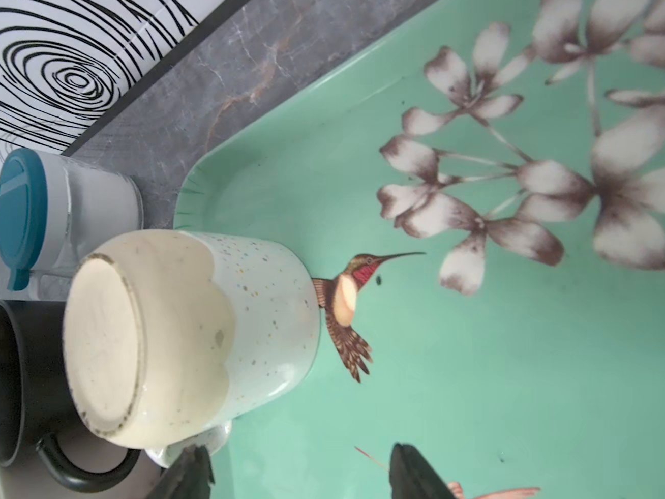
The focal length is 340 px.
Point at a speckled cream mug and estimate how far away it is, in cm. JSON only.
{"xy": [193, 321], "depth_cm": 12.2}
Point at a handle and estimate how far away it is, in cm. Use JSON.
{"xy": [78, 479], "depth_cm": 18.5}
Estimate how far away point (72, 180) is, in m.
0.25
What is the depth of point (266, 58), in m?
0.22
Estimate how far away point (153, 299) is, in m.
0.12
